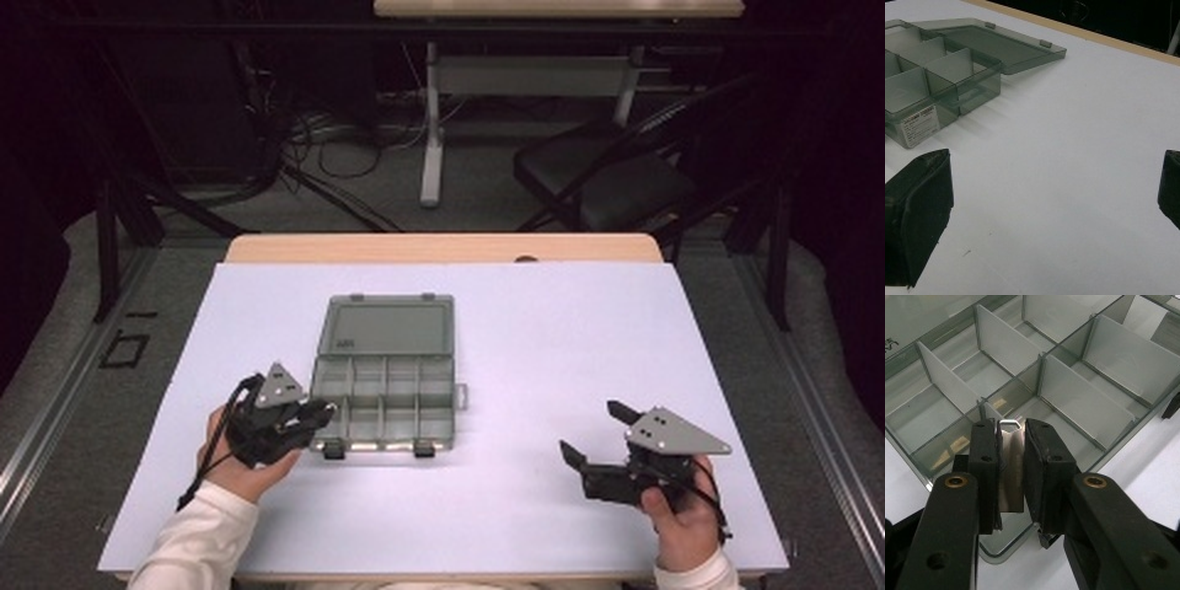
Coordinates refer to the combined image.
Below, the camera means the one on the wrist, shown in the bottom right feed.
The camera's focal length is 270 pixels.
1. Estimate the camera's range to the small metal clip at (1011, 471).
roughly 9.0 cm
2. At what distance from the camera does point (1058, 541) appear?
roughly 15.3 cm
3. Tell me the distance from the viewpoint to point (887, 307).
roughly 22.4 cm
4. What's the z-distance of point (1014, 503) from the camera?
roughly 9.0 cm
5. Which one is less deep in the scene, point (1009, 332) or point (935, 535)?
point (935, 535)
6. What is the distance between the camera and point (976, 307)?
roughly 17.5 cm
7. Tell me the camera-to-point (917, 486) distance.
roughly 15.9 cm
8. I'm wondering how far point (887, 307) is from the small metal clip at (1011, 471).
roughly 22.5 cm
